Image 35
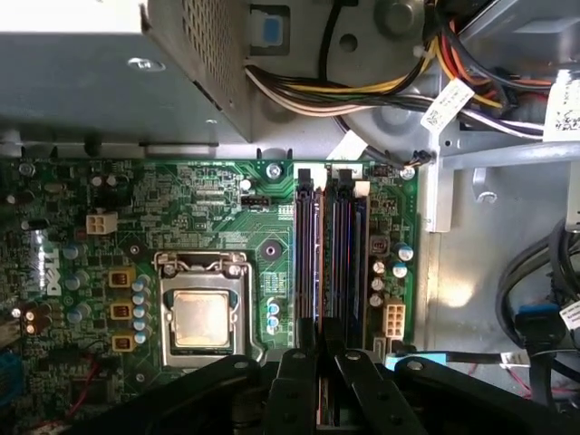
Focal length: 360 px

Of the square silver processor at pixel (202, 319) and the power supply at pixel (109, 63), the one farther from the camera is the square silver processor.
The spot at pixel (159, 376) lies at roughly 20.5 centimeters from the camera.
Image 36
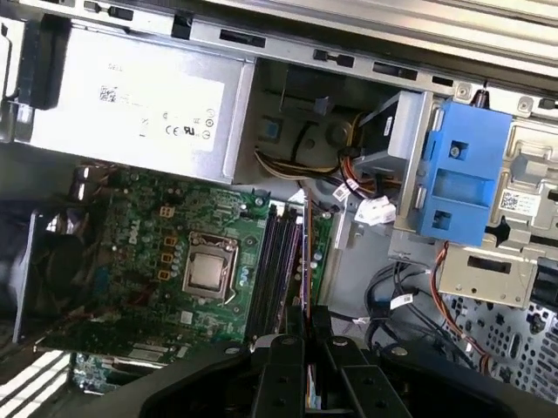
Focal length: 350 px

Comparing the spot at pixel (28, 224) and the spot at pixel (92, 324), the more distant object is the spot at pixel (92, 324).
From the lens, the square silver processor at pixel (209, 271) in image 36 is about 36.2 centimeters away.
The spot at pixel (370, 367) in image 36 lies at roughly 9.7 centimeters from the camera.
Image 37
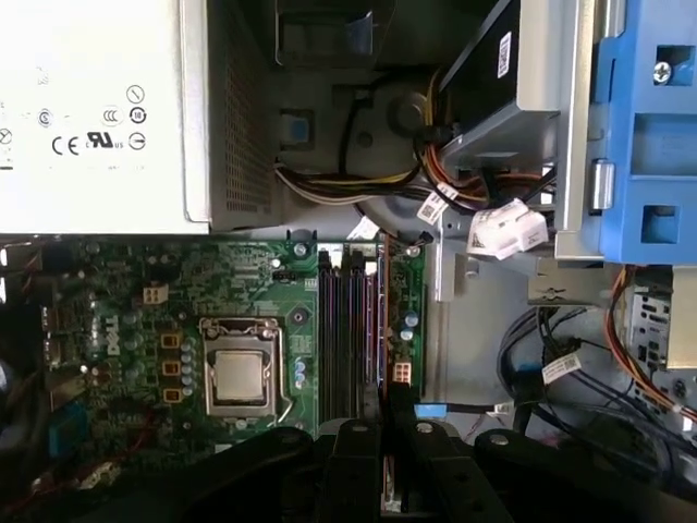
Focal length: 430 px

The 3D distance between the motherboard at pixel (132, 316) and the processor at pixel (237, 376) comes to 7.7 centimeters.
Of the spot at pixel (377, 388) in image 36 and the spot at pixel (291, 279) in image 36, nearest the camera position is the spot at pixel (377, 388) in image 36.
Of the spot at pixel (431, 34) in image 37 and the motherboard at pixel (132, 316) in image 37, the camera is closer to the spot at pixel (431, 34) in image 37.
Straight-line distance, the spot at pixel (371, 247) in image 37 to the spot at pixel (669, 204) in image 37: 17.3 centimeters.
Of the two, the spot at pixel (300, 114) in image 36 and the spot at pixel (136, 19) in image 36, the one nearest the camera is the spot at pixel (136, 19) in image 36.
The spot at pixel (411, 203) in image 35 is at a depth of 19.7 centimeters.
